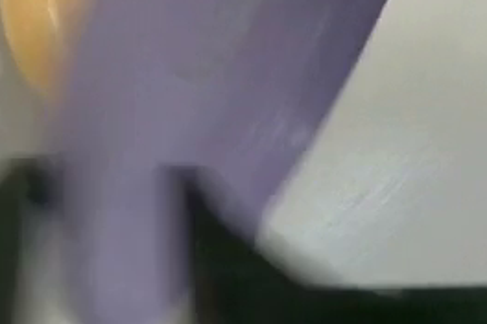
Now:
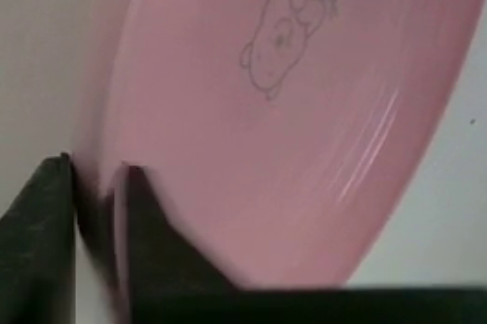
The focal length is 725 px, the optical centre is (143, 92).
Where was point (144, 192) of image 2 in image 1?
on the gripper
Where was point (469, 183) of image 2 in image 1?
out of view
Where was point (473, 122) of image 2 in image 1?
hidden
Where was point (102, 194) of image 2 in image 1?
on the gripper
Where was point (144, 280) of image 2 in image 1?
on the gripper
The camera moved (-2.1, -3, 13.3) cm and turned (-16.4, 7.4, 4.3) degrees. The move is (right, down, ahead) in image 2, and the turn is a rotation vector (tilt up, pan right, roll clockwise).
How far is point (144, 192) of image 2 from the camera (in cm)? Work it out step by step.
Match in image 1: it moves with the camera, so can't triangulate
Estimated depth ≈ 12.3 cm
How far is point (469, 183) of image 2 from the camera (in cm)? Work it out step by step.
Match in image 1: out of view, so can't triangulate
Estimated depth ≈ 35.9 cm
